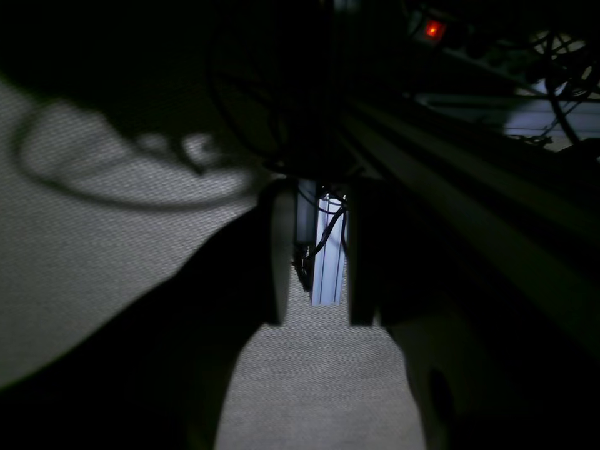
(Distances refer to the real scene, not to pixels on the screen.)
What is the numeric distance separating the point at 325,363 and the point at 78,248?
1.862 ft

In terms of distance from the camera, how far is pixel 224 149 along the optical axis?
593 mm

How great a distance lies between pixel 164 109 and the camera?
1.858ft

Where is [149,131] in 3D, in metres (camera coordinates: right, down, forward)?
(-0.246, -0.153, 0.582)

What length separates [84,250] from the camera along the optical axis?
0.685 meters

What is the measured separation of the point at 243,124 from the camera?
1.887ft

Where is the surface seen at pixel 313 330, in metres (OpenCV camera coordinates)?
(0.031, 0.235, 0.751)

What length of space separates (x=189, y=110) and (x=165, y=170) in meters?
0.116

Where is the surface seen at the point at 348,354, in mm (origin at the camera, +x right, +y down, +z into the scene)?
(114, 302, 784)

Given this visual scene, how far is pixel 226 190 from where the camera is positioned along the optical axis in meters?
0.628

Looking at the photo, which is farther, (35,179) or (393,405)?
(393,405)

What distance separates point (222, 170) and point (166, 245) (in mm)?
195

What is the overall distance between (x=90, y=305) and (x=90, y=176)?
0.960ft

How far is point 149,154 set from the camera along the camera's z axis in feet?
1.967

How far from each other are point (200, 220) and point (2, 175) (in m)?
0.331

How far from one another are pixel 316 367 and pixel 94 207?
56.9cm

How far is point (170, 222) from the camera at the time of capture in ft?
2.159

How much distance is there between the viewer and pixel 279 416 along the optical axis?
2.831ft

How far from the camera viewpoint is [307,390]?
82.8cm

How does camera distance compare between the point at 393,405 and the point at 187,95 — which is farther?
the point at 393,405

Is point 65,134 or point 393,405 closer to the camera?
point 65,134
